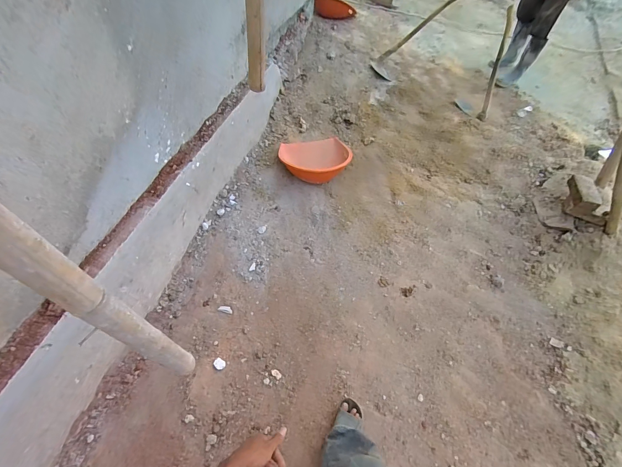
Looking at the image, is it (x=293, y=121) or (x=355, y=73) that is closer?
(x=293, y=121)

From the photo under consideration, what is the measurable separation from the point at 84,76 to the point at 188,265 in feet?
3.027

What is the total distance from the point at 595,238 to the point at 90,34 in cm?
234.1

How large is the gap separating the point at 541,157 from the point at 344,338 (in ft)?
5.914

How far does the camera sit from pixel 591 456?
3.988ft

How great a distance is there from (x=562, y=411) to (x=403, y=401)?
0.686 m

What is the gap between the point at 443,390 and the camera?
4.360 feet

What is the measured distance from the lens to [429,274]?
159.4 centimetres

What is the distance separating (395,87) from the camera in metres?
2.338

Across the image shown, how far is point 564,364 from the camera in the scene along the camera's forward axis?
4.592 ft

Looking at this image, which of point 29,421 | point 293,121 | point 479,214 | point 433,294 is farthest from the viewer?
point 293,121

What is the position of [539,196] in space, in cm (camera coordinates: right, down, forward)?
(136.7, -21.9, 184.6)

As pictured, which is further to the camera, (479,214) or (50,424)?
(479,214)

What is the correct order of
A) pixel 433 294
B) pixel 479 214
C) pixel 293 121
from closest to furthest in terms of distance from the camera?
pixel 433 294 → pixel 479 214 → pixel 293 121

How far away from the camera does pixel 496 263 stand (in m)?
1.660

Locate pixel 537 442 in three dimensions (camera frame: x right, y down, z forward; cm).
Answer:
(92.5, 85.4, 125.4)

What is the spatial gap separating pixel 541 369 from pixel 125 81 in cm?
209.5

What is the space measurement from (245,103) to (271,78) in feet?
1.232

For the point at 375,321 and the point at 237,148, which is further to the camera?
the point at 237,148

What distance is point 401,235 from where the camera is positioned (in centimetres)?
169.7

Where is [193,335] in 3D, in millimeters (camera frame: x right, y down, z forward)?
(-552, 477, 1465)

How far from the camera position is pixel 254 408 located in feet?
4.246

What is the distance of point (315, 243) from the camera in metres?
1.695
